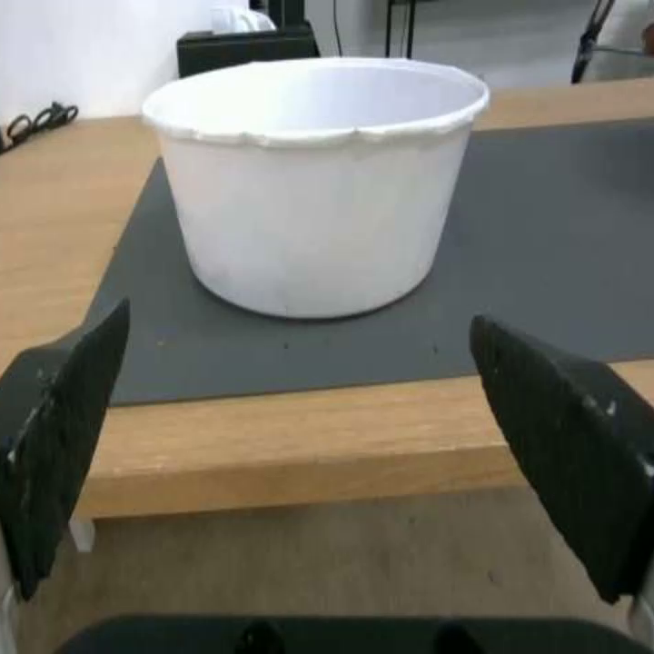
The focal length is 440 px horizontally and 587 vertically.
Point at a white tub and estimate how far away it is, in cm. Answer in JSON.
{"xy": [314, 166], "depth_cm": 22.6}
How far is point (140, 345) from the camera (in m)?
0.278
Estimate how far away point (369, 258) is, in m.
0.261
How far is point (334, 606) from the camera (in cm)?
96.0
